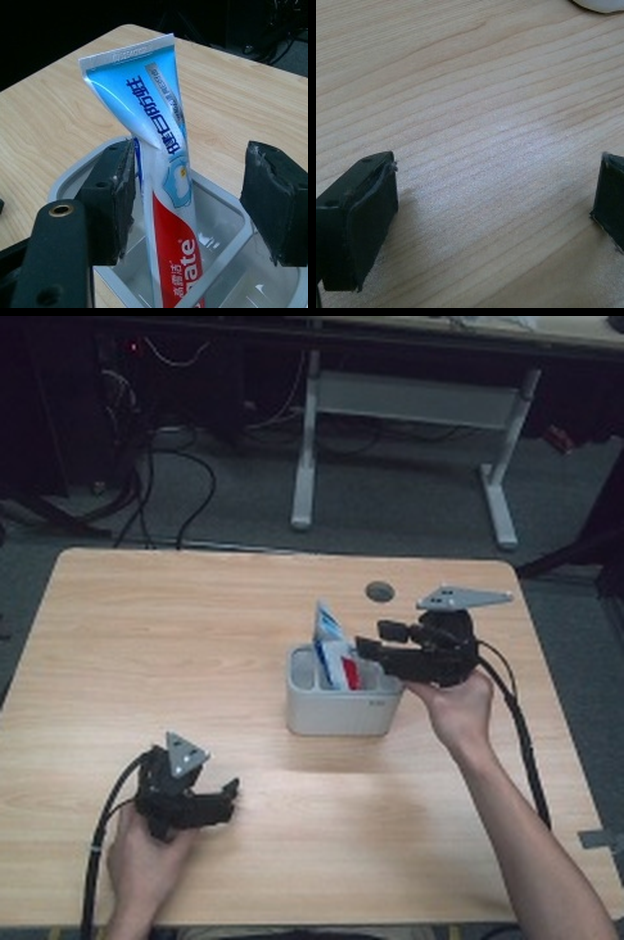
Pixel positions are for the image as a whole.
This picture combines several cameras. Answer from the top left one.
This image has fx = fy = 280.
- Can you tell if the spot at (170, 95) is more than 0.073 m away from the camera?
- Yes.
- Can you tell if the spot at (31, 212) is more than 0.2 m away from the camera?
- Yes.
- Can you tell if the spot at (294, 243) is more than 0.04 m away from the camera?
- Yes.
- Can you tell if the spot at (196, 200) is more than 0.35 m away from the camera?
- No.
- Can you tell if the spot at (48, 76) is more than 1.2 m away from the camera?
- No.
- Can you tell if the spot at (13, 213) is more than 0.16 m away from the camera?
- Yes.
